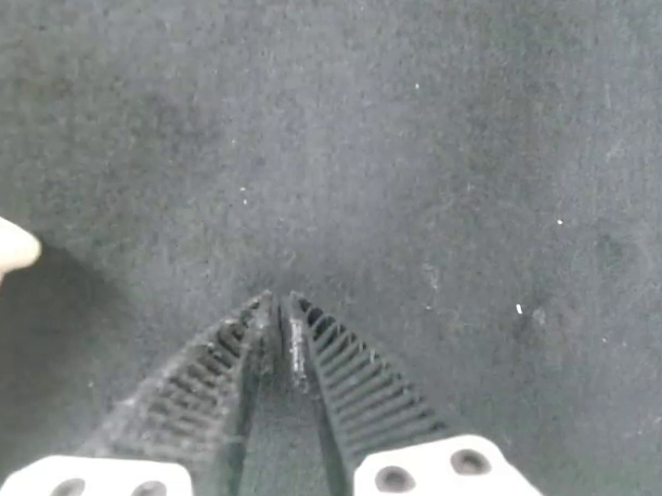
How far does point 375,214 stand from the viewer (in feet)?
0.455

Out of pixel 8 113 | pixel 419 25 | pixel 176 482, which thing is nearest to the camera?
pixel 176 482

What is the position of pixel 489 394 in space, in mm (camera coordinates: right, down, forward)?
(47, 44, 150)

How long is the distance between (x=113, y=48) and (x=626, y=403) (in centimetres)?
18.4

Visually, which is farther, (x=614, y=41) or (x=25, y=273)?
(x=614, y=41)

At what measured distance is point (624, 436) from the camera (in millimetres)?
162

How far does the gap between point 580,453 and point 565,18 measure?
0.440ft

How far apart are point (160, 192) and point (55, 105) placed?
0.105 feet

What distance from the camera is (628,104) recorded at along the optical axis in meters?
0.156

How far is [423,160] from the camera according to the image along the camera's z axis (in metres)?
0.141

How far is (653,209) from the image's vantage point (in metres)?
0.160

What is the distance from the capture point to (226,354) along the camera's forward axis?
0.339ft

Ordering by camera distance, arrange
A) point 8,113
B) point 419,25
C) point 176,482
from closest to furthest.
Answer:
point 176,482 < point 8,113 < point 419,25

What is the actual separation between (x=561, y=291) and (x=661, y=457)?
6.9cm

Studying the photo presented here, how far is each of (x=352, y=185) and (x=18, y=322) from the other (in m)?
0.092

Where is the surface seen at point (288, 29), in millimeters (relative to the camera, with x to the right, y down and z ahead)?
(-11, -58, 130)

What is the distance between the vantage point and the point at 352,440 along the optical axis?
8.4 centimetres

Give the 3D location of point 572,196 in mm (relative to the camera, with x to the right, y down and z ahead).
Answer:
(74, -16, 153)

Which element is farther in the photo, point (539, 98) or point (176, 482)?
point (539, 98)

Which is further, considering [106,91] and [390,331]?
[390,331]

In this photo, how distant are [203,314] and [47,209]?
0.046 metres

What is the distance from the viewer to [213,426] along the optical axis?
8.5 cm

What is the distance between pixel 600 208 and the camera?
15.5 cm
